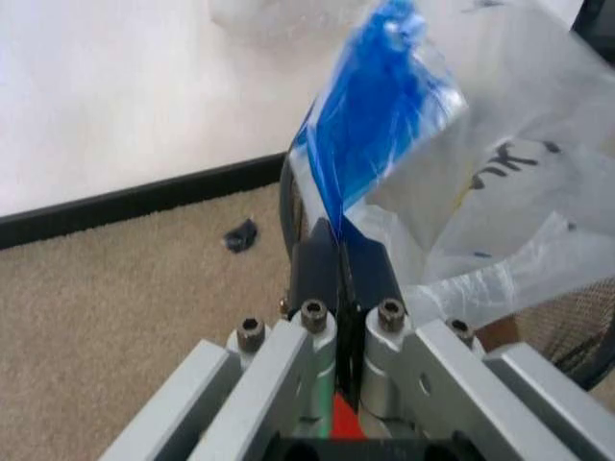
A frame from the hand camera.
Comparing the surface at <205, 48> with the surface at <429, 401>, the nearer to the camera is the surface at <429, 401>.
From the surface at <429, 401> to the surface at <208, 19> it is 457 millimetres.
From the viewpoint, the surface at <203, 56> is farther than the surface at <426, 351> by approximately 375 millimetres.
The range from the camera to the surface at <208, 19> is 424 millimetres.
From the lens, the surface at <110, 371> is about 429 millimetres away.
The surface at <110, 331> is at a depth of 459 millimetres.
